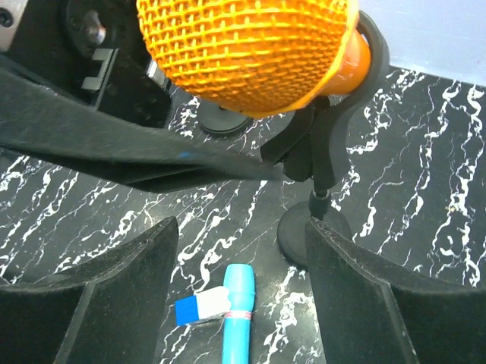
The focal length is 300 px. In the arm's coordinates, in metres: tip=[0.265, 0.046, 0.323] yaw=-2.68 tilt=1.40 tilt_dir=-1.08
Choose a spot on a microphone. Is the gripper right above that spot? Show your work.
Microphone: pixel (259, 58)
Where the gripper would land: (275, 310)
Gap right in the image ≈ 0.018 m (measured parallel to the ground, though from here the point appears left of the landing spot)
Gap up in the image ≈ 0.019 m
Image right, in the arm's axes = (cos(yaw), sin(yaw)) = (cos(-2.68), sin(-2.68)) = (-0.895, -0.445)
Image up, in the arm's axes = (-sin(yaw), cos(yaw)) = (0.445, -0.895)
Move = gap right × image right + gap up × image up = 0.018 × (-0.895, -0.445) + 0.019 × (0.445, -0.895) = (-0.008, -0.025) m
Goal = tip + move = (0.265, 0.046) + (-0.008, -0.025) = (0.257, 0.021) m
Length of the move = √((-0.008)² + (-0.025)²) = 0.026 m
Lined up (within 0.02 m)? 0.026 ≥ 0.02, so no
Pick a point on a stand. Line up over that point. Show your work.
Stand: pixel (309, 147)
Where the gripper would land: (275, 310)
Gap right in the image ≈ 0.040 m
Gap up in the image ≈ 0.051 m
Image right, in the arm's axes = (cos(yaw), sin(yaw)) = (cos(-2.68), sin(-2.68)) = (-0.895, -0.445)
Image up, in the arm's axes = (-sin(yaw), cos(yaw)) = (0.445, -0.895)
Move = gap right × image right + gap up × image up = 0.040 × (-0.895, -0.445) + 0.051 × (0.445, -0.895) = (-0.013, -0.063) m
Goal = tip + move = (0.265, 0.046) + (-0.013, -0.063) = (0.252, -0.017) m
Length of the move = √((-0.013)² + (-0.063)²) = 0.064 m
Already lined up (within 0.02 m)? 0.064 ≥ 0.02, so no
